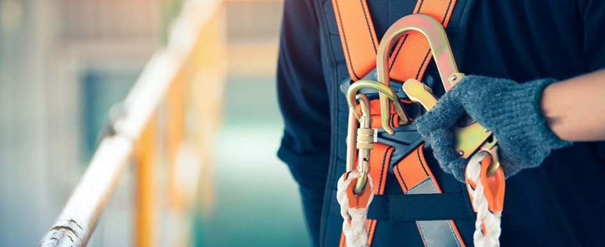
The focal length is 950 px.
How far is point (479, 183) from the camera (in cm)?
101.3
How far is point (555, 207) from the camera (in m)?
1.10
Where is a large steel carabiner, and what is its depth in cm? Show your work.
Pixel: (448, 79)
Endpoints: (395, 22), (493, 173)
Apparent size = √((493 - 395)² + (173 - 22)²) = 180 px
Physical size ≈ 20.7 cm
Distance from the camera = focal length × physical size / apparent size = 950 × 20.7 / 180 = 109.2 cm
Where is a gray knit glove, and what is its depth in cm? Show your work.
Pixel: (495, 116)
Endpoints: (417, 120), (569, 142)
Apparent size = √((569 - 417)² + (142 - 120)²) = 154 px
Physical size ≈ 16.4 cm
Distance from the camera = focal length × physical size / apparent size = 950 × 16.4 / 154 = 101.2 cm
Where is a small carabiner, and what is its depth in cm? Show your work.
Pixel: (359, 141)
Endpoints: (358, 194), (362, 94)
Apparent size = √((362 - 358)² + (194 - 94)²) = 100 px
Physical size ≈ 11.9 cm
Distance from the camera = focal length × physical size / apparent size = 950 × 11.9 / 100 = 113.0 cm
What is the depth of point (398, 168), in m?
1.16
